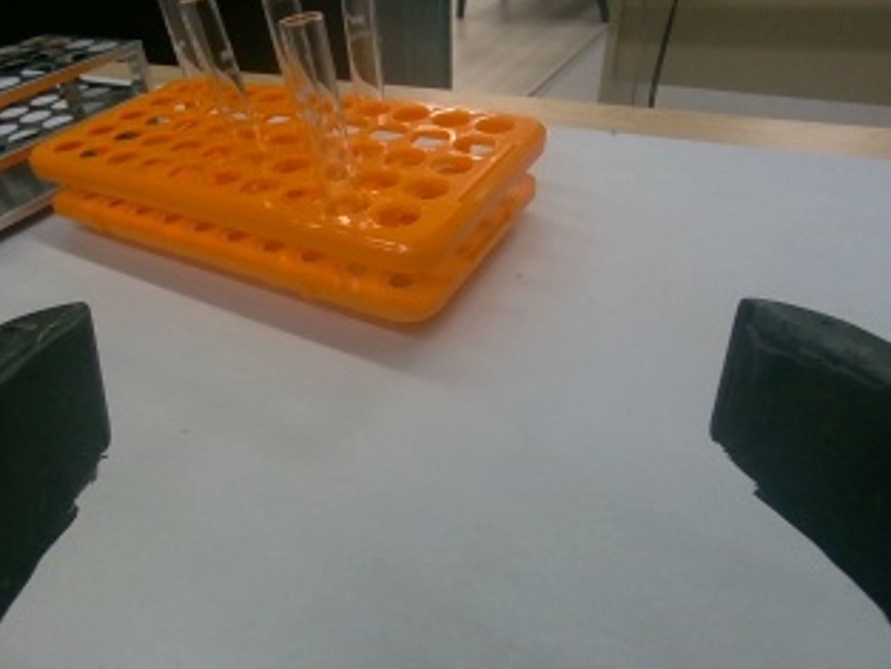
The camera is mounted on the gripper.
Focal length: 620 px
<question>Roughly how long would you say the orange rack is? (Unit: centimetres) No need to be exact.</question>
<answer>24 centimeters</answer>
<question>what is distance between the test tube at pixel (180, 49) and the orange rack at pixel (194, 183)
(Unit: centimetres) No need to be exact.</question>
<answer>7 centimeters</answer>
